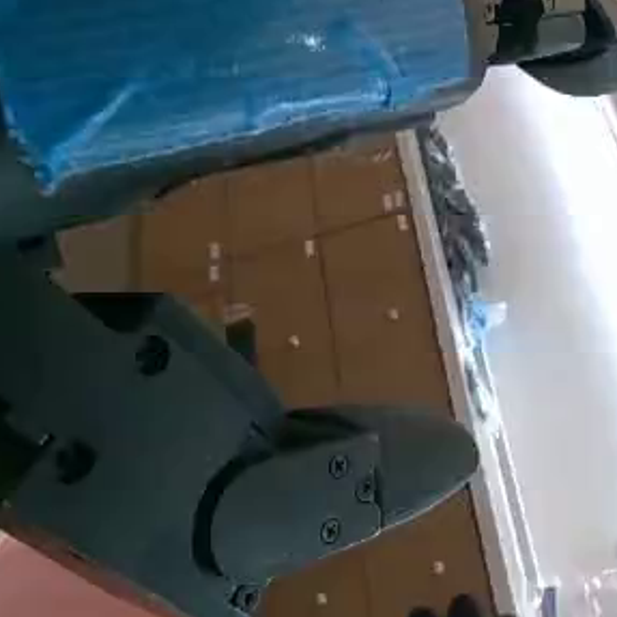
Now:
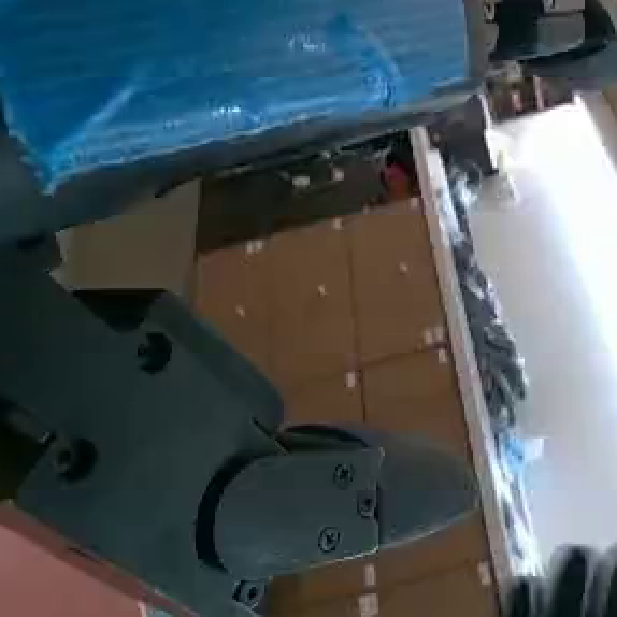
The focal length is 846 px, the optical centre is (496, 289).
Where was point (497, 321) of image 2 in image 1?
[459, 186]
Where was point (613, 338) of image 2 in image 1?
[576, 202]
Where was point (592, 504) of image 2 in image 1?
[554, 366]
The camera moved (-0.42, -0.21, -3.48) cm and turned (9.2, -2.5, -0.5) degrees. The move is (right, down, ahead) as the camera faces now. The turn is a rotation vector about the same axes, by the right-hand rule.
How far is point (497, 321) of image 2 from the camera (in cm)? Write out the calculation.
Match in image 1: (459, 186)
Lens distortion: small
Corrected for the turn = (459, 186) rotated by (-9.2, 2.5, 0.5) degrees = (496, 322)
Parallax in x = 496 - 497 = -1 px, too small to triangulate
Depth by eye ≈ 268.6 cm
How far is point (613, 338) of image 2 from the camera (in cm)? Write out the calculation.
Match in image 1: (576, 202)
Lens distortion: small
Corrected for the turn = (576, 202) rotated by (-9.2, 2.5, 0.5) degrees = (613, 339)
Parallax in y = 339 - 338 = 1 px, too small to triangulate
Depth by eye ≈ 257.2 cm
